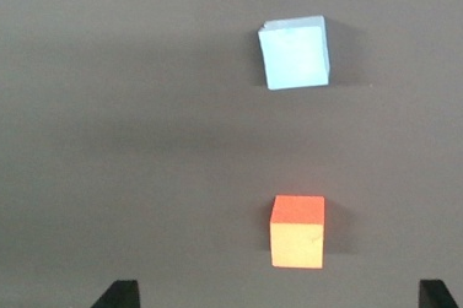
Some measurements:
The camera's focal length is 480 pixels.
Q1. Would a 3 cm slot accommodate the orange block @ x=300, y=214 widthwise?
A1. nope

